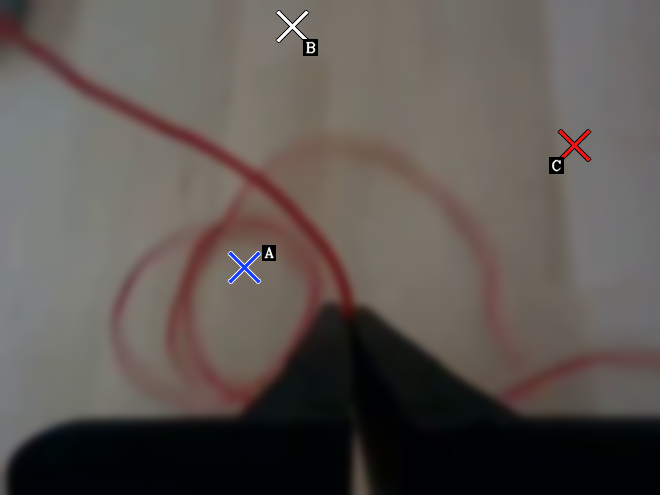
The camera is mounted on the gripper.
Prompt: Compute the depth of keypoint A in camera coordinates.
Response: about 17.1 cm

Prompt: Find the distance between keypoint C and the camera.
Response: about 16.3 cm

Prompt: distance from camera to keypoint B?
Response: about 20.2 cm

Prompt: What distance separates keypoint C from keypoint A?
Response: about 12.9 cm

